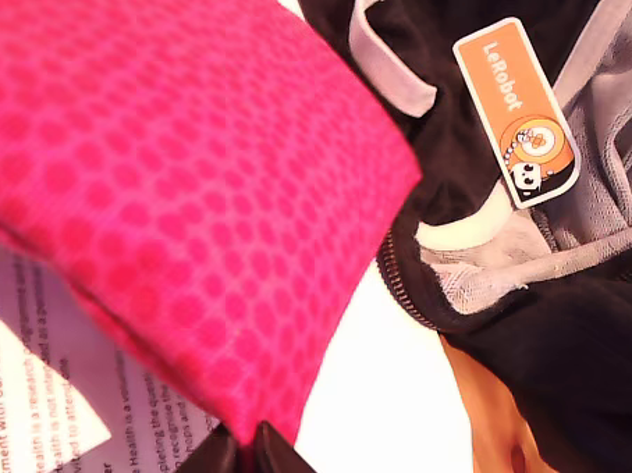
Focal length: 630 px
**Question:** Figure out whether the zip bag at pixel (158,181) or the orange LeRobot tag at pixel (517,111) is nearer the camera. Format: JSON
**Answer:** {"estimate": "zip bag"}

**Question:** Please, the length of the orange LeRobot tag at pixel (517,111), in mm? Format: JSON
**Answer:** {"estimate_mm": 99}

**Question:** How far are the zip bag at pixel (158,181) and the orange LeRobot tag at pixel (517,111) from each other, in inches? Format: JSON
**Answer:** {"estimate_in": 10.7}

